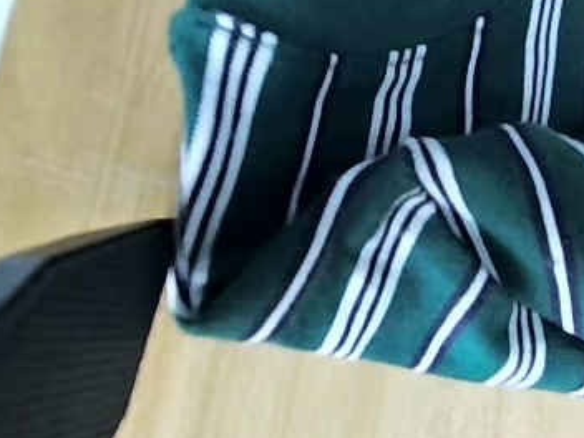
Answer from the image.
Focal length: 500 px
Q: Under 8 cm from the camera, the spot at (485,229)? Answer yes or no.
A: no
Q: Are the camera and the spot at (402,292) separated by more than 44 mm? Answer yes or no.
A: yes
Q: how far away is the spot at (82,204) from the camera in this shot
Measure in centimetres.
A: 12.3 cm
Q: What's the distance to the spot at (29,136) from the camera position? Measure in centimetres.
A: 12.2 cm
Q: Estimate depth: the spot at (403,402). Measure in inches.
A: 5.8 in
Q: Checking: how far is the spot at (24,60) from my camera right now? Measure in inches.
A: 4.8 in
